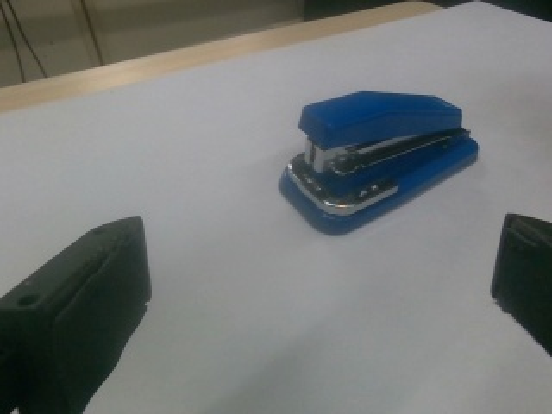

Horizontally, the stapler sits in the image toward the right.
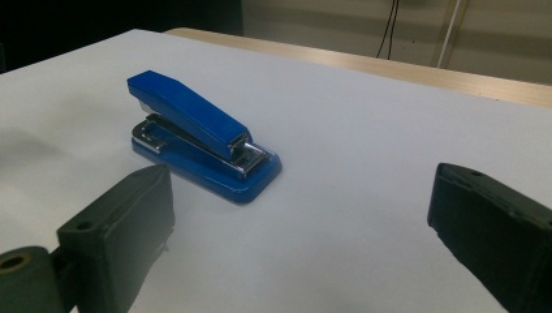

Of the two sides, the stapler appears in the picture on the left.
